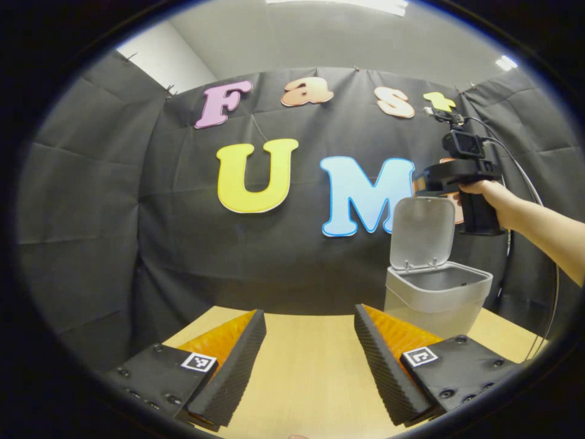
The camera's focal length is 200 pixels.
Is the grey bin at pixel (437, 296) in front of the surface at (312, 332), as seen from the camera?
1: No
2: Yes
2
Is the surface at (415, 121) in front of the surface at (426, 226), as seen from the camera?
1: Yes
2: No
2
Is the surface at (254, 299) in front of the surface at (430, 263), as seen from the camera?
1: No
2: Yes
1
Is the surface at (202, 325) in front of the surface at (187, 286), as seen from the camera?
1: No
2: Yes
2
